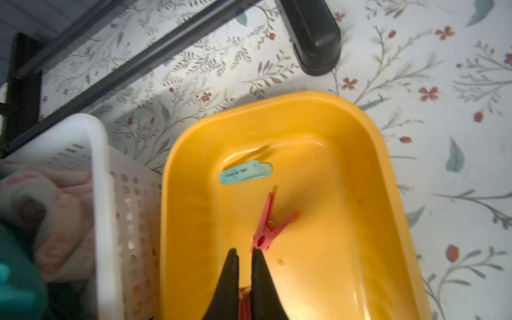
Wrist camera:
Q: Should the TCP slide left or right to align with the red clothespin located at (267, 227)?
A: right
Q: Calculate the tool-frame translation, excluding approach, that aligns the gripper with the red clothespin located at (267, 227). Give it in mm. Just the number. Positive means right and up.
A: (18, -51)
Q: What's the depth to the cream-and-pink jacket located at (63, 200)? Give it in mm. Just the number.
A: 154
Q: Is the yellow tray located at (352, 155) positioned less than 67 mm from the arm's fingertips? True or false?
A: false
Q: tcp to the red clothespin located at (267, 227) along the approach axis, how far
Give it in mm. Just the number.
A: 69
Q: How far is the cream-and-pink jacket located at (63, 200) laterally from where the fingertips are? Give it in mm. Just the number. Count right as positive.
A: -159
